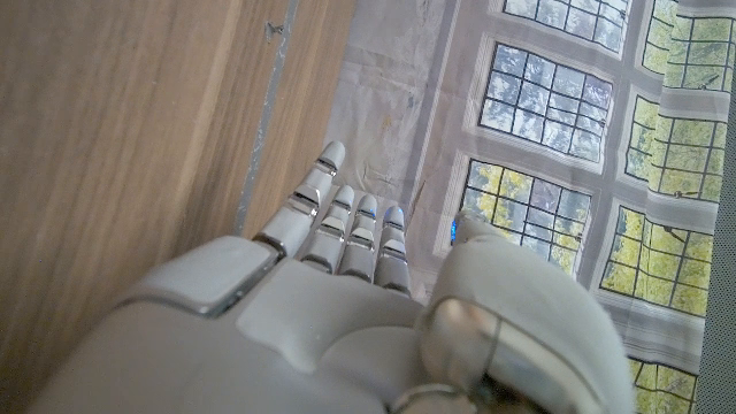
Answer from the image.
[request] Tell me the distance from the viewpoint to the surface at x=652, y=125.
[reply] 56.4 centimetres
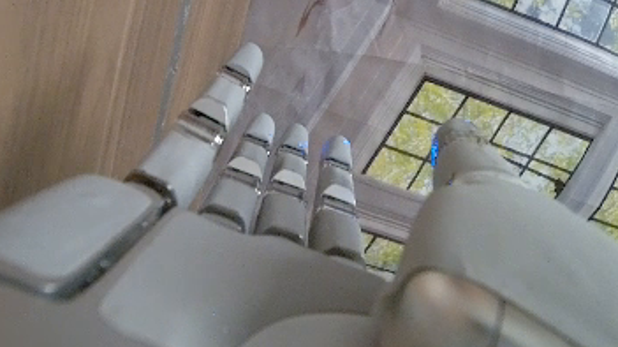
[request] Tell me the distance from the viewpoint to the surface at x=266, y=64.
[reply] 55.9 centimetres
